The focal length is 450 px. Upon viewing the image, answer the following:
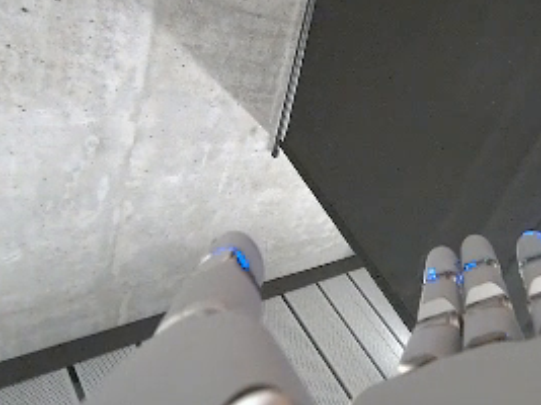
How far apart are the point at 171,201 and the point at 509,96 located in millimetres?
1002

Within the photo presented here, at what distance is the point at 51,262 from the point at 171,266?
353mm

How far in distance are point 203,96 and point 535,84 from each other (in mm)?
826

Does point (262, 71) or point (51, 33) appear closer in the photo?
point (51, 33)

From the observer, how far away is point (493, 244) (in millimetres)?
770

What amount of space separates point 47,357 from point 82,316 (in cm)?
15.0

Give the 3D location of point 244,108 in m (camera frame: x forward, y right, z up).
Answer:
(1.319, -0.061, 0.241)

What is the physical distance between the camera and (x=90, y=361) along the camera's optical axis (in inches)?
62.04

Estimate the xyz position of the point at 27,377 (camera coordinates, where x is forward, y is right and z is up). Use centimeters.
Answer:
(150.5, -70.4, -48.8)

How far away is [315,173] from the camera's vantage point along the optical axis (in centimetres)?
126.4

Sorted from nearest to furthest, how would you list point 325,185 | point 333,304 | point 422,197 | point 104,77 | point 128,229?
point 422,197 → point 104,77 → point 325,185 → point 128,229 → point 333,304

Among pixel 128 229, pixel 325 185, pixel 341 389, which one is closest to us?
pixel 325 185

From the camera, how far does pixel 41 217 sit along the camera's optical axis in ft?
4.13

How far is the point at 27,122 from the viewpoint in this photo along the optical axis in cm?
109.1

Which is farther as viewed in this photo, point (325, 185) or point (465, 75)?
point (325, 185)

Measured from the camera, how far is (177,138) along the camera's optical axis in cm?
128.8

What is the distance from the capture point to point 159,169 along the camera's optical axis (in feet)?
4.36

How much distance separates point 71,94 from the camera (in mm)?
1093

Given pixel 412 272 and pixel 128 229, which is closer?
pixel 412 272

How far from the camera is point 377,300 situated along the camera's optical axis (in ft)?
6.62

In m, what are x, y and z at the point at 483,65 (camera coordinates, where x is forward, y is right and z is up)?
(0.746, 0.376, 0.224)

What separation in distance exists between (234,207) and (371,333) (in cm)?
80.9

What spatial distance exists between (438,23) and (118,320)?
136.2 centimetres
